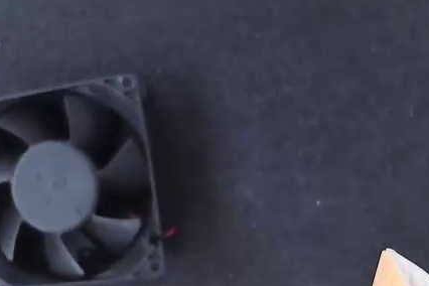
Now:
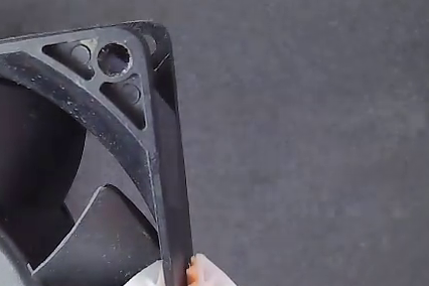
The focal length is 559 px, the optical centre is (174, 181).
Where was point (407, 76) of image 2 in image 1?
[233, 140]
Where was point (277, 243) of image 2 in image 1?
out of view
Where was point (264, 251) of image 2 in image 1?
out of view
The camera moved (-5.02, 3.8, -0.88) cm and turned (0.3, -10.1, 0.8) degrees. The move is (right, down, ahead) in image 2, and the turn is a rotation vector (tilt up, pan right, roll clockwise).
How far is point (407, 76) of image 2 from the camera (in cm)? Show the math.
In image 1: (233, 140)
Lens distortion: too large to triangulate
Estimated depth ≈ 27.2 cm
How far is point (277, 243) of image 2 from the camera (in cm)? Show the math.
In image 1: out of view, so can't triangulate
Estimated depth ≈ 29.6 cm
